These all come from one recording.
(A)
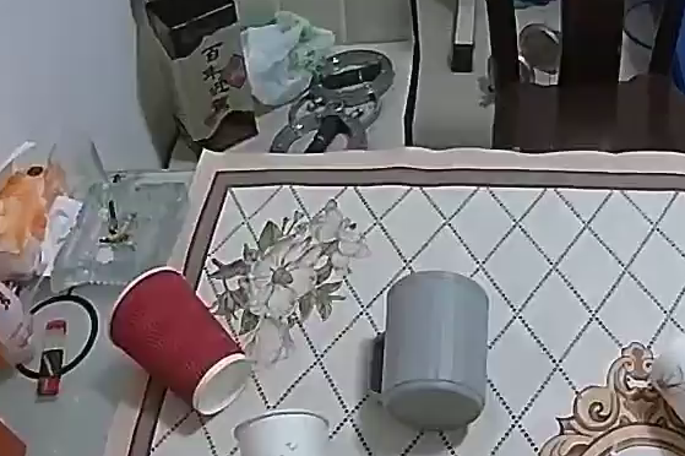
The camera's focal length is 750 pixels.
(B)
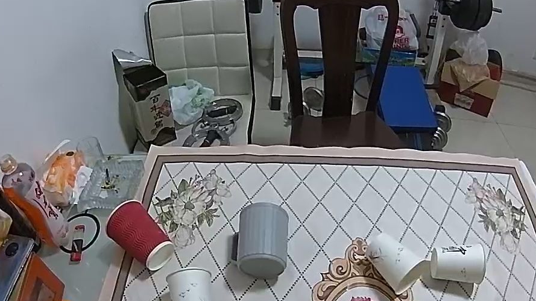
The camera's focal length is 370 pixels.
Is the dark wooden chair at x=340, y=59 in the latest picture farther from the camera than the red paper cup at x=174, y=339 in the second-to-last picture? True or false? True.
